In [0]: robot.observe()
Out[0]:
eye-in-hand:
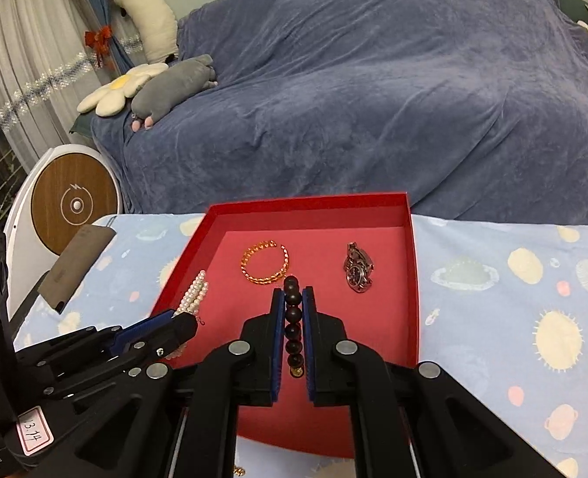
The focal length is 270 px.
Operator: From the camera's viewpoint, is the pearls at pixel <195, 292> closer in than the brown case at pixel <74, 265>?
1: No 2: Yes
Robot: 2
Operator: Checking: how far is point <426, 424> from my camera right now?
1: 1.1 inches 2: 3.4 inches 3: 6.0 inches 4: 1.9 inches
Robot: 4
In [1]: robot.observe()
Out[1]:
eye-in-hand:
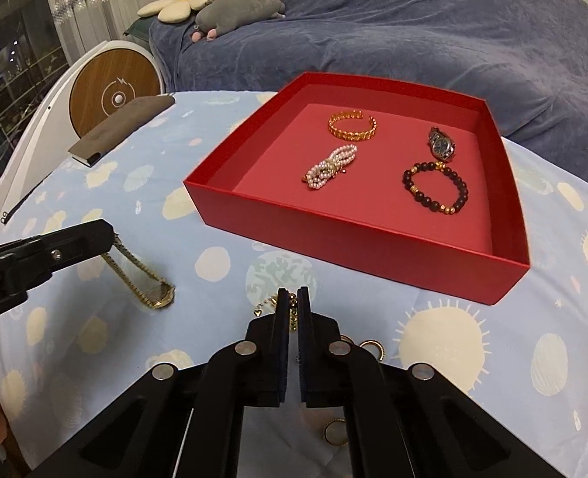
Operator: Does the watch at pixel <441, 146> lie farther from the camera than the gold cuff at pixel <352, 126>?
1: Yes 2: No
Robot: 2
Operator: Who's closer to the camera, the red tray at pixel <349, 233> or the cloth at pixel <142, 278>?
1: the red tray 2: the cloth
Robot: 1
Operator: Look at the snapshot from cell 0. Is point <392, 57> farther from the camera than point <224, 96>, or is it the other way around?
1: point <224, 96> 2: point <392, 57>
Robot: 1
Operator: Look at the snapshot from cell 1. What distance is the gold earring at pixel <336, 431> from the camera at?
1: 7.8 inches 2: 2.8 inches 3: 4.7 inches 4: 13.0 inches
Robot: 3
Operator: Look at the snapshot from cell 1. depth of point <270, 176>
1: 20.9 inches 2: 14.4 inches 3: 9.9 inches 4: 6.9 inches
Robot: 3
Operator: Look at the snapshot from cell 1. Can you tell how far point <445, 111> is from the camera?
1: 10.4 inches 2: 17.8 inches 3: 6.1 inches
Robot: 1
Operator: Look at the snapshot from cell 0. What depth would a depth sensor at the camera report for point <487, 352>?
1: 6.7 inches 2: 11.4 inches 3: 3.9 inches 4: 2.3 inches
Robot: 1
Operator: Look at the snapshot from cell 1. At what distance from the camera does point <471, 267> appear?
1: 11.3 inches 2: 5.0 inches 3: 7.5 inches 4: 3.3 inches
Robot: 2
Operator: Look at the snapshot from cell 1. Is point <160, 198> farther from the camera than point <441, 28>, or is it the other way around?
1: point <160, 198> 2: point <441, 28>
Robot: 2
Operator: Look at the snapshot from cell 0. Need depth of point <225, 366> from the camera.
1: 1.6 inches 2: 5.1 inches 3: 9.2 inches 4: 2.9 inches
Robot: 4
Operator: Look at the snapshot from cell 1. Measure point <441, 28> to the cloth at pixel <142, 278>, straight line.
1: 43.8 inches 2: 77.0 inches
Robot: 1
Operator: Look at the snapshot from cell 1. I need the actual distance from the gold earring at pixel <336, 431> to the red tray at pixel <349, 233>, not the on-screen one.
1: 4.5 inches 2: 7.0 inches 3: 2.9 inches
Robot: 1
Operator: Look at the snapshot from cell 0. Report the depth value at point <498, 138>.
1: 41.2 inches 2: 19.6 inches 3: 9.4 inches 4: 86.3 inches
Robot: 2
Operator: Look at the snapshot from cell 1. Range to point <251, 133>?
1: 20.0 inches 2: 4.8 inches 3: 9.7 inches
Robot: 3
